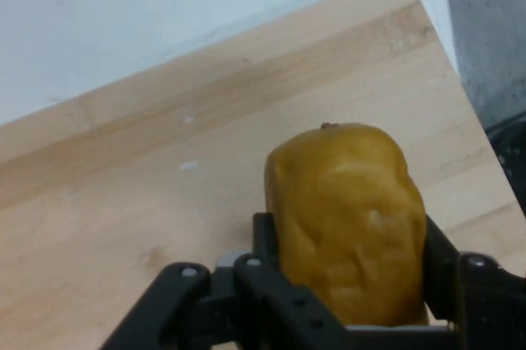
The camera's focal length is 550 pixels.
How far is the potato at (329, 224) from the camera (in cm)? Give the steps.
Real size ≈ 4.3 cm
Opposite edges: (276, 225), (426, 224)
Apparent size = sqrt((426 - 276)^2 + (225 - 224)^2) = 150 px
Distance = focal length * real size / apparent size = 550 * 4.3 / 150 = 15.8 cm
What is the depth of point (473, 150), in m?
0.293
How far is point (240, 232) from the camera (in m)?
0.283
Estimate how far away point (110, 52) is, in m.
0.308
